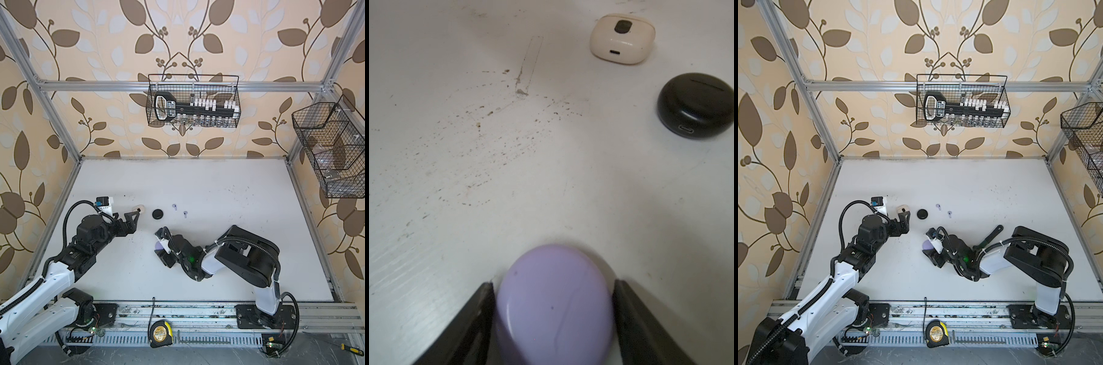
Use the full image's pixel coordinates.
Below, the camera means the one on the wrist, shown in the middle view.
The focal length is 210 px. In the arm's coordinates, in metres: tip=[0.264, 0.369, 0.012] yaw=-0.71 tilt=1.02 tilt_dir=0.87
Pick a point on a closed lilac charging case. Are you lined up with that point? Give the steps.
Closed lilac charging case: at (555, 312)
Where the gripper would land if lowered vertically: (550, 294)
Error right in the image ≈ 0.003 m
Error up in the image ≈ -0.007 m
Image right, in the arm's axes = (cos(yaw), sin(yaw)) = (cos(-0.71), sin(-0.71)) = (0.758, -0.652)
Image up, in the arm's axes = (-sin(yaw), cos(yaw)) = (0.652, 0.758)
Move = error right × image right + error up × image up = 0.003 × (0.758, -0.652) + (-0.007) × (0.652, 0.758) = (-0.002, -0.007) m
Target = tip + move = (0.264, 0.369) + (-0.002, -0.007) = (0.262, 0.362) m
Length of the move = √((-0.002)² + (-0.007)²) = 0.007 m
Lined up (within 0.02 m)? 0.007 < 0.02, so yes
